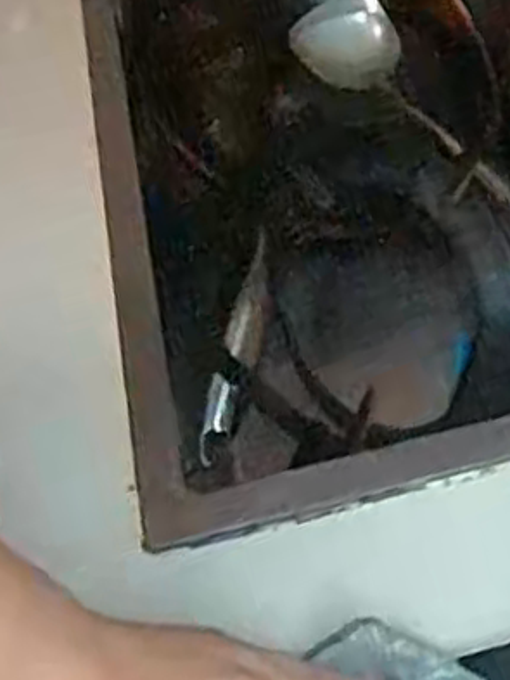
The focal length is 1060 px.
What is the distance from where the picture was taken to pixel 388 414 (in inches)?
29.39

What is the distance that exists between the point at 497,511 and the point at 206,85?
1.754 feet

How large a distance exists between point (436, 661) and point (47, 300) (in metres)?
0.373

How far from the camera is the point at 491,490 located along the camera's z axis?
1.879 feet

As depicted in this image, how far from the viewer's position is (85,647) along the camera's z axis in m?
0.422

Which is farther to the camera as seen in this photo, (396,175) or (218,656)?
(396,175)

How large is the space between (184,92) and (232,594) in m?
0.527

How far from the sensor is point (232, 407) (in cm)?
69.9

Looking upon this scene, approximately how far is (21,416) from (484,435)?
1.061ft

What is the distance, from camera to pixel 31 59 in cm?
73.7

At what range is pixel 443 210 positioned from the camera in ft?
2.652

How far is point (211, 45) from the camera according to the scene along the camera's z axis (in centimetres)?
94.9

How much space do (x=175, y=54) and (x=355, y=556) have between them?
0.550 m

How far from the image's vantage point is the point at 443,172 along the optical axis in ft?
2.665

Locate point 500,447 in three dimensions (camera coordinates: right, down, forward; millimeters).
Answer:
(133, 58, 573)

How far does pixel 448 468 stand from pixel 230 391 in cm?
17.8

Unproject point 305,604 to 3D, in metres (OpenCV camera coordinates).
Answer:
(0.028, 0.138, 0.585)

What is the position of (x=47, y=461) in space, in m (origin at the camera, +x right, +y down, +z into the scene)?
(-0.136, 0.077, 0.738)

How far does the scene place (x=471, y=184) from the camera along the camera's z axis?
0.816 m

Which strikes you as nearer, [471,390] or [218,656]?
[218,656]
